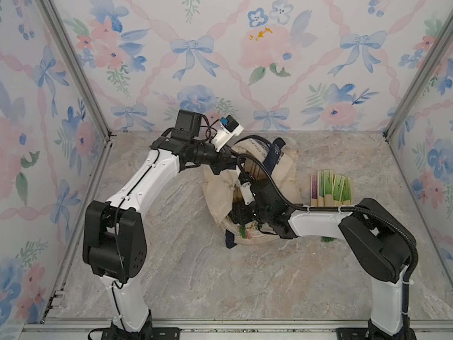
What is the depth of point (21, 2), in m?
0.778
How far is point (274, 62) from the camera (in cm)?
104.5
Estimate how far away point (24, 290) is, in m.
0.784
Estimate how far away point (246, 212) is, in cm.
86.6
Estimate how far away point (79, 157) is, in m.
1.084
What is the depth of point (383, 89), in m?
1.110
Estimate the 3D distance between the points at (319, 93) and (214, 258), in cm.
71.6
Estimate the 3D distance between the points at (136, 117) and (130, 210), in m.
0.791
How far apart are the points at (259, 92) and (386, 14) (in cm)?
46.5
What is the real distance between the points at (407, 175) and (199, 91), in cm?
87.3
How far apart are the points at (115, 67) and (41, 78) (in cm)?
24.8
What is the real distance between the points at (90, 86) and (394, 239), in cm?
107.2
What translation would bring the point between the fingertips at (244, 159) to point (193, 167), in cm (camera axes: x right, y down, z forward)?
-14.0, 2.0, -4.9
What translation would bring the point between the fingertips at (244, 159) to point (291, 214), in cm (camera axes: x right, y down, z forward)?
10.9, 13.5, -11.6
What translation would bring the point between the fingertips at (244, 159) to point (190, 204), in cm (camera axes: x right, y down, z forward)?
-17.8, 15.3, 18.7
